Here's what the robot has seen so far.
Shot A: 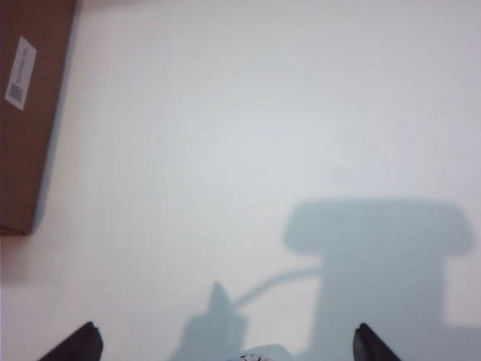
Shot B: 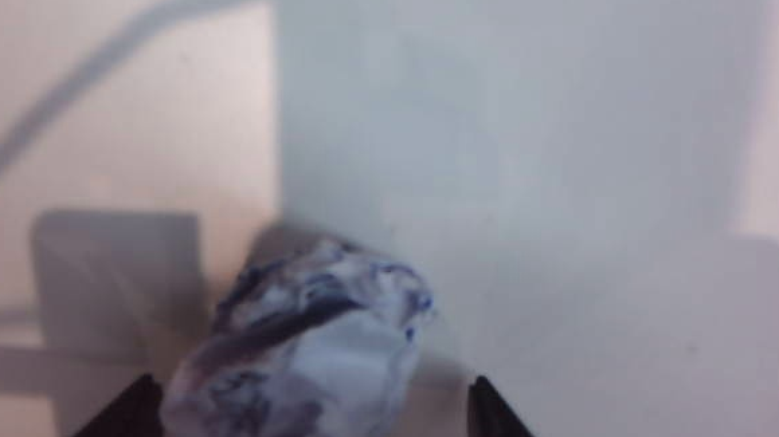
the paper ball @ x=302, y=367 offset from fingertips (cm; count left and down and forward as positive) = 0.1, -1.3, -0.5
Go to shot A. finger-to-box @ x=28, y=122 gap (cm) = 19.4
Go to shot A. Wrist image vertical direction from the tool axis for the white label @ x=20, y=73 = up
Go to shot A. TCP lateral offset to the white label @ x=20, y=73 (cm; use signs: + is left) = 13.5
